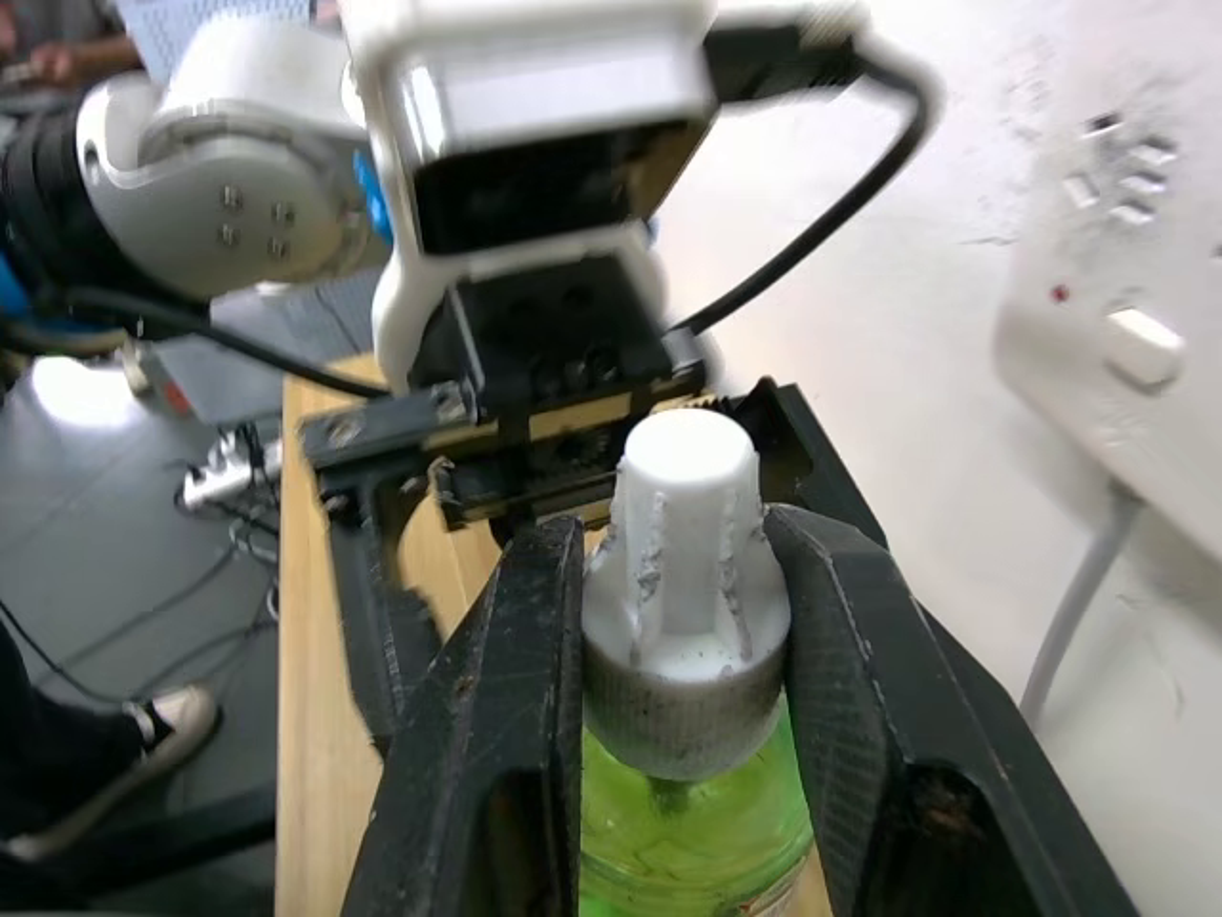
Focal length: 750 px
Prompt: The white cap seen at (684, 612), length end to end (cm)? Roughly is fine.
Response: 4

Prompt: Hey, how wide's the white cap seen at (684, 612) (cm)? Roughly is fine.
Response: 2

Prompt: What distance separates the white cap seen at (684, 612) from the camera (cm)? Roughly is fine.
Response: 8

